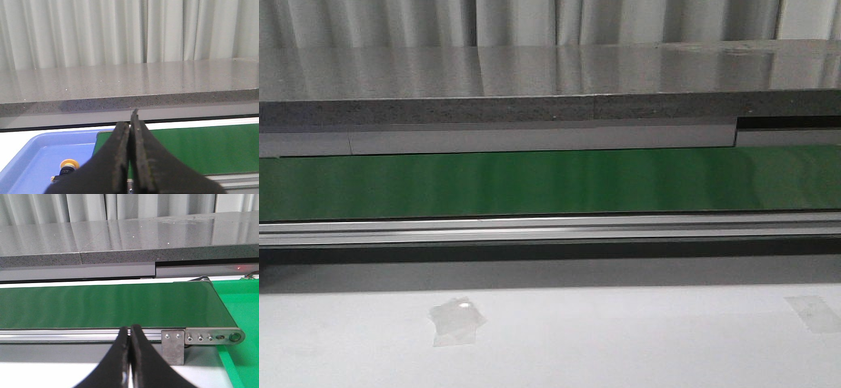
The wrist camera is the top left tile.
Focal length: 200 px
point-to-point distance point column 229, row 43–the shallow blue plastic tray at column 28, row 155 = 104.5cm.
point column 229, row 43 z-depth = 106.5cm.
deeper of the shallow blue plastic tray at column 28, row 155 and point column 199, row 35 = Point column 199, row 35.
camera-to-point column 73, row 52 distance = 108.0cm.
point column 212, row 16 depth from viewpoint = 102.3cm.
which farther point column 172, row 50 or point column 18, row 163 = Point column 172, row 50.
point column 9, row 50 range from camera = 103.9cm.
distance from point column 73, row 52 to point column 172, row 50 = 52.5cm.
